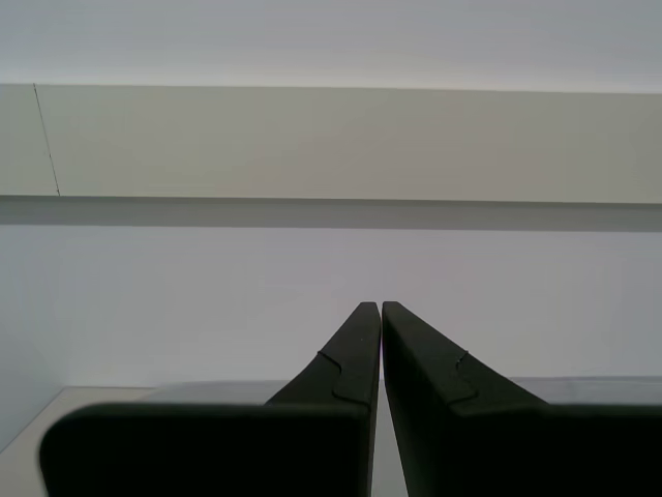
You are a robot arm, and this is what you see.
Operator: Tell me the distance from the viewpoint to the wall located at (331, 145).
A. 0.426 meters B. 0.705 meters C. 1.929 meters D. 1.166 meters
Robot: A
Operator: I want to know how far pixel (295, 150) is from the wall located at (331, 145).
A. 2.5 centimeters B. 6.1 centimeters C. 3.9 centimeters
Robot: C
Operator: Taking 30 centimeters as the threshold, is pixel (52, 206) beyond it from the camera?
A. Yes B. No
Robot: A
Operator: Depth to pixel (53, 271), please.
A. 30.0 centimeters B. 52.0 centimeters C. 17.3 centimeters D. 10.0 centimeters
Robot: B
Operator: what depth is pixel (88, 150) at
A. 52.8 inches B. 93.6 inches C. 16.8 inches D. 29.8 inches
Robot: C
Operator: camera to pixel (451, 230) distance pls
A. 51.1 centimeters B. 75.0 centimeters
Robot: A
